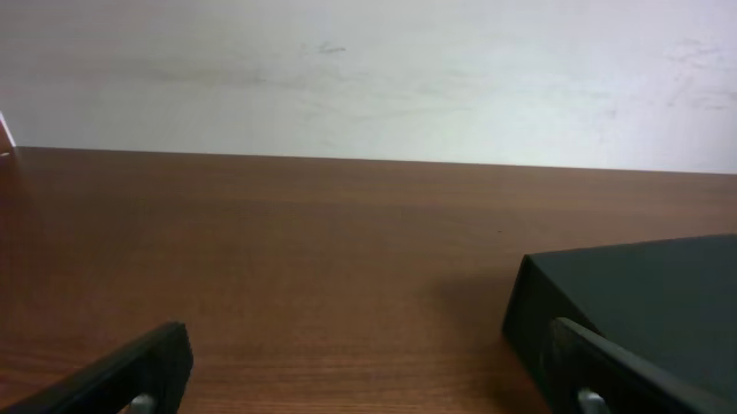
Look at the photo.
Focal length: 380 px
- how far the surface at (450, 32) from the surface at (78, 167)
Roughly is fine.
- 578 mm.
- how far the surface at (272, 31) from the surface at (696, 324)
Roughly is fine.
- 558 mm.
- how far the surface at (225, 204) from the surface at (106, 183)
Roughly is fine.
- 181 mm.
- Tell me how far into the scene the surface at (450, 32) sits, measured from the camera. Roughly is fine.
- 536 mm.
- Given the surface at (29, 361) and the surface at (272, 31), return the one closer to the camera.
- The surface at (29, 361).
